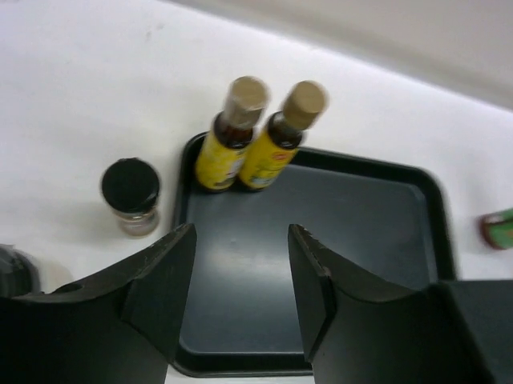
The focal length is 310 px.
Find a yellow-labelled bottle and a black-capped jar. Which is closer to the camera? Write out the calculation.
Yellow-labelled bottle: pixel (228, 138), depth ≈ 24.6 cm
Black-capped jar: pixel (131, 183), depth ≈ 21.9 cm
Comparison: 21.9 < 24.6
Closer to the camera: black-capped jar
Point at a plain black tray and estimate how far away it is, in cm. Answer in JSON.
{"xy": [377, 212], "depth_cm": 39.7}
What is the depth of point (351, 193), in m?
0.395
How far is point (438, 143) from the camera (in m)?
0.469
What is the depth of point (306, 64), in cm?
44.5
